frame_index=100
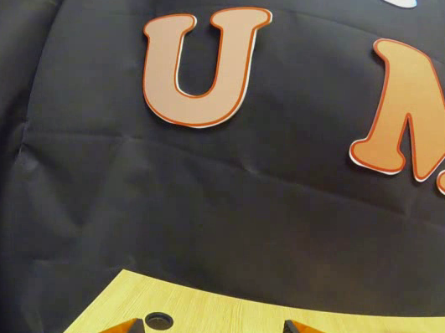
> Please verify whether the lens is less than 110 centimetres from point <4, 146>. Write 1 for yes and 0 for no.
1
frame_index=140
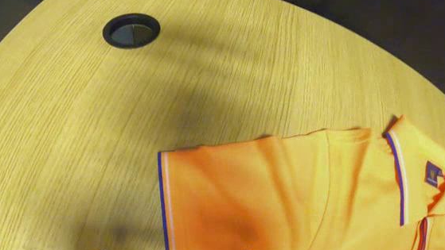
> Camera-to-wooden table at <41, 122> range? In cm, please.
16.2 centimetres
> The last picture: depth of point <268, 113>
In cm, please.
20.6 centimetres
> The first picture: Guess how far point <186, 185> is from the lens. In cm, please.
56.6 centimetres
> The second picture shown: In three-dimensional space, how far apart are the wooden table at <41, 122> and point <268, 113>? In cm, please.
18.2 centimetres
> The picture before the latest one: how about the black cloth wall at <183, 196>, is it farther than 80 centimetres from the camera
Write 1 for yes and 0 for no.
0
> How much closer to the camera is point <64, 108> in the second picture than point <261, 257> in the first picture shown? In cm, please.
37.9 centimetres
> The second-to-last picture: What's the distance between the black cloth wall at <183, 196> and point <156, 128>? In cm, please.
18.1 centimetres
